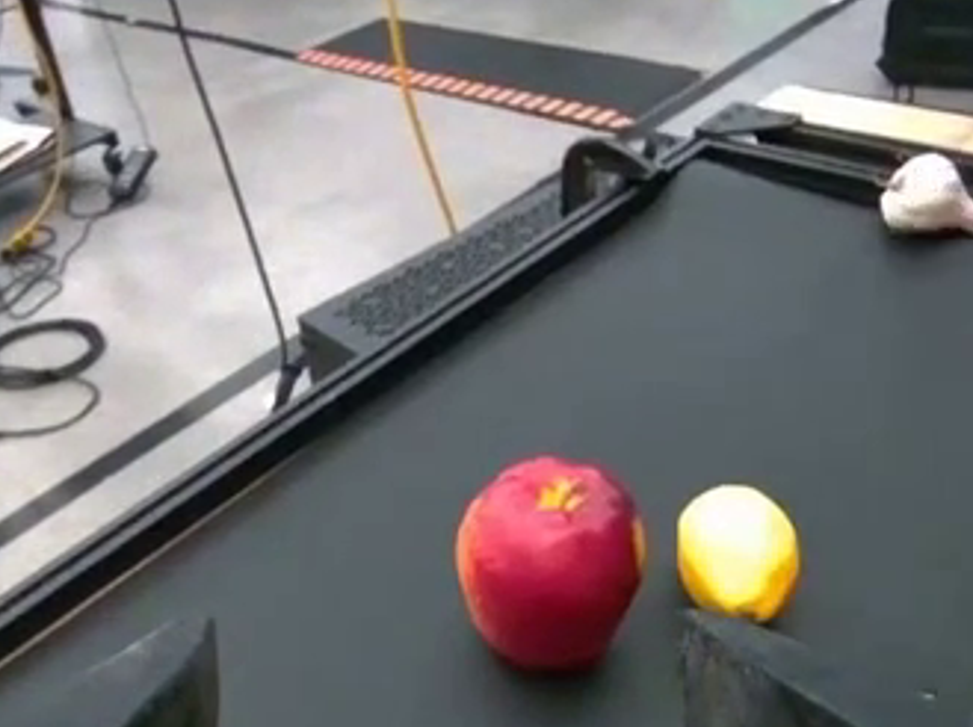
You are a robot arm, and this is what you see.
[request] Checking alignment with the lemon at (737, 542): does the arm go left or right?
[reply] Right
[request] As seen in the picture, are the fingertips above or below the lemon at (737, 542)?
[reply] Below
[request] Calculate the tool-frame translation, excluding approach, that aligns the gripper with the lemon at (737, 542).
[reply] Right 6.0 in, down 4.0 in
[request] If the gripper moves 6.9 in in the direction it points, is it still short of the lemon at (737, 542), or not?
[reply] Yes
